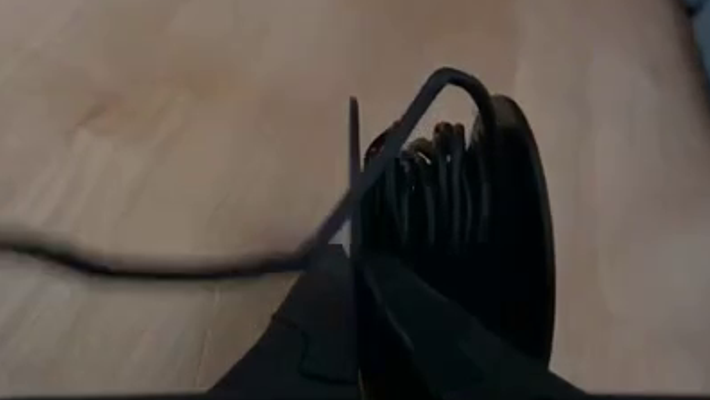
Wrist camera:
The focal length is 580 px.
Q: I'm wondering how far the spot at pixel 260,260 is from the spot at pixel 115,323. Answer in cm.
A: The spot at pixel 260,260 lies at a distance from the spot at pixel 115,323 of about 4.1 cm.
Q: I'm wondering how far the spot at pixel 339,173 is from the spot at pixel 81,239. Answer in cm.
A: The spot at pixel 339,173 lies at a distance from the spot at pixel 81,239 of about 8.1 cm.
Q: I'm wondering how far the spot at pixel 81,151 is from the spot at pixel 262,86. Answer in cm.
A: The spot at pixel 81,151 lies at a distance from the spot at pixel 262,86 of about 6.5 cm.
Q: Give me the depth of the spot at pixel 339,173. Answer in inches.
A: The spot at pixel 339,173 lies at roughly 7.4 in from the camera.
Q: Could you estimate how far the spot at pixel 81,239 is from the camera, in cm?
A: Along the camera's viewing axis, the spot at pixel 81,239 is 13.7 cm out.
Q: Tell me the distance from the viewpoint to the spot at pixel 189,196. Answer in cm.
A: Along the camera's viewing axis, the spot at pixel 189,196 is 15.7 cm out.
